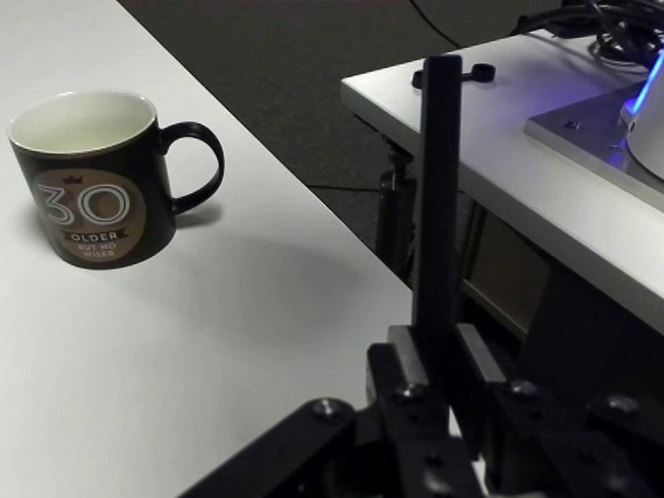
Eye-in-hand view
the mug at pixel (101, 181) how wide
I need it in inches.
4.7 in
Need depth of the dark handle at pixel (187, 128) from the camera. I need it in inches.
Looks like 14.7 in.
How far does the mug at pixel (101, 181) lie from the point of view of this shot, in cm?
34.6 cm or so.
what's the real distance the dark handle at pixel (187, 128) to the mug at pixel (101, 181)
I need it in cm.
Looks like 6.6 cm.
